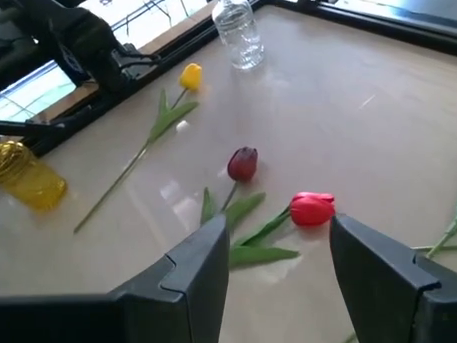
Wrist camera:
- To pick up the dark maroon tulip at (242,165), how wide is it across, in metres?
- 0.034 m
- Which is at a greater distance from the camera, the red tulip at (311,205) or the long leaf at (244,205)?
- the long leaf
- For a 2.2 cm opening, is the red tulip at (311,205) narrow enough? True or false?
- false
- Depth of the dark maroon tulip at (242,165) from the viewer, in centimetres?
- 38.4 cm
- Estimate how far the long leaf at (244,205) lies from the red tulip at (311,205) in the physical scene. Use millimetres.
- 88 mm
